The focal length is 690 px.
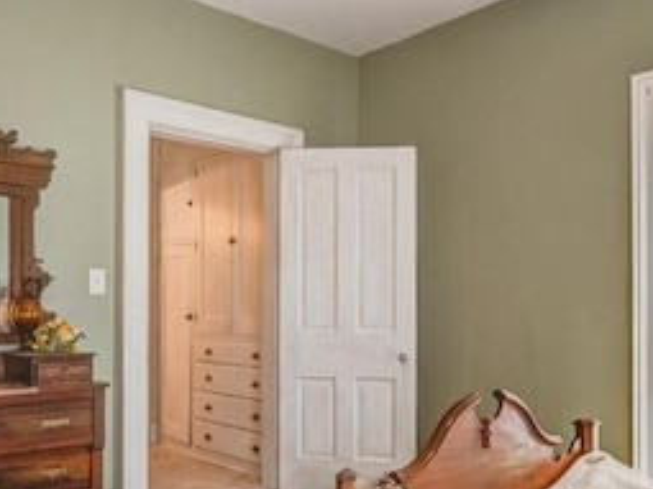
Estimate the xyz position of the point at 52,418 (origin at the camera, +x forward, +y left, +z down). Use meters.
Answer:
(2.84, 1.08, 0.71)

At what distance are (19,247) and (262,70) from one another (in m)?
1.70

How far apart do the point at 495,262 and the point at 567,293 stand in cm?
48

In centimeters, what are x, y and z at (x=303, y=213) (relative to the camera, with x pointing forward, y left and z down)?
(408, 11, -17)

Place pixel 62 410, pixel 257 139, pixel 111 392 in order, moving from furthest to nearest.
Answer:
pixel 257 139, pixel 111 392, pixel 62 410

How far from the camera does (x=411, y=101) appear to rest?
4.26m

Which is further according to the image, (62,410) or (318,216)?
(318,216)

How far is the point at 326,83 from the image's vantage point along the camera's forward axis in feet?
14.7

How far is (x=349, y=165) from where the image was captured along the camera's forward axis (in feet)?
13.4

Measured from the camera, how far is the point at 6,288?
3180 mm

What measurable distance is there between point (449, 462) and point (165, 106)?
2.52m

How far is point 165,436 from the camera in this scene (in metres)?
5.70

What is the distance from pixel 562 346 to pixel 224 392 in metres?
2.58

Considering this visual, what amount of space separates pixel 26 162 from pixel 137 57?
0.80m

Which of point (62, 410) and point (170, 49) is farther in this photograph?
point (170, 49)

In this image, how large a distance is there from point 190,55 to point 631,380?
279 centimetres

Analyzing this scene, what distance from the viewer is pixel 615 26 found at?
3.18m

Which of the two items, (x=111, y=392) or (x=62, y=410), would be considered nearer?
(x=62, y=410)

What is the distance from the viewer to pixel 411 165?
3973 millimetres

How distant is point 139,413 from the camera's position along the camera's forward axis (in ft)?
11.4

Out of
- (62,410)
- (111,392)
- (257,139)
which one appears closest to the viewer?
(62,410)

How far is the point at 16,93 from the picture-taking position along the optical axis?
330 centimetres

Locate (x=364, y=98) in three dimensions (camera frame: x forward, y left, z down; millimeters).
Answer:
(4613, -277, -947)
